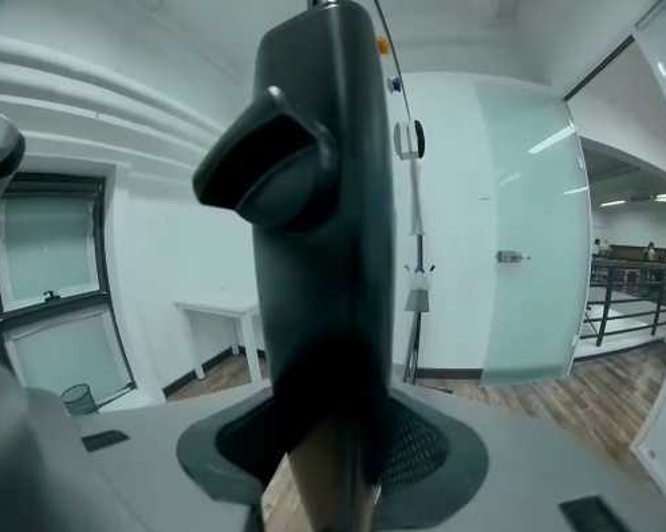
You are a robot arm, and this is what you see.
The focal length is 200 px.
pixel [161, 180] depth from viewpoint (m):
1.30
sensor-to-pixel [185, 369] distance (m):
1.44
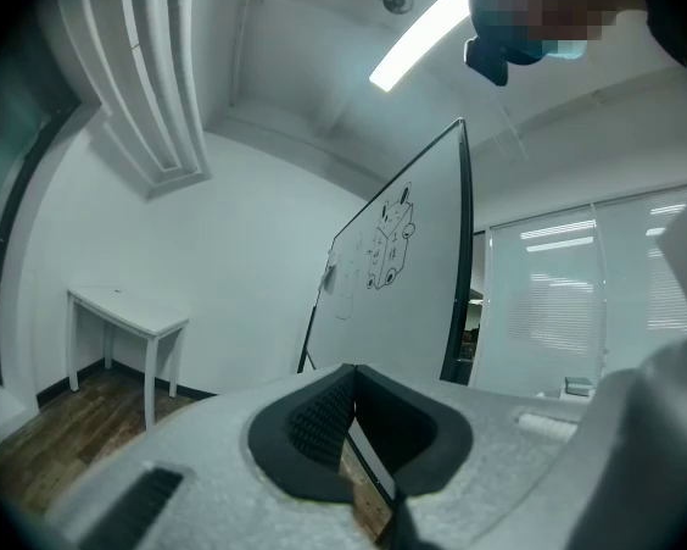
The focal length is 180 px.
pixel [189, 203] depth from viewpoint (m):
1.36
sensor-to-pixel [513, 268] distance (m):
1.38
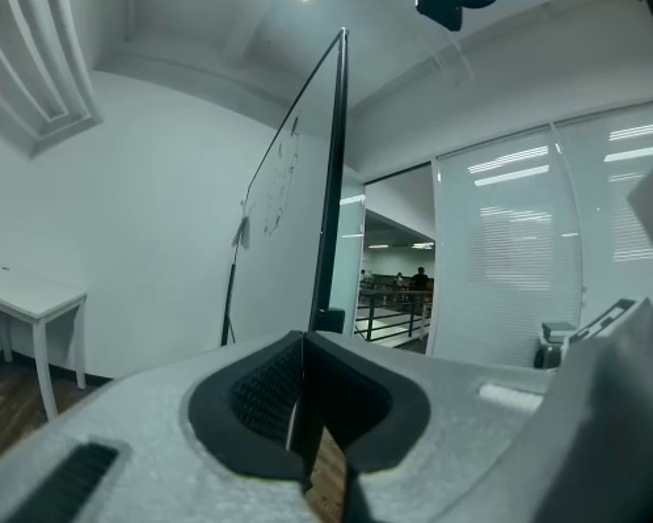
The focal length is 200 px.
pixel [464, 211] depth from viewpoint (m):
1.49
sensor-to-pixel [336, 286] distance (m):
2.13
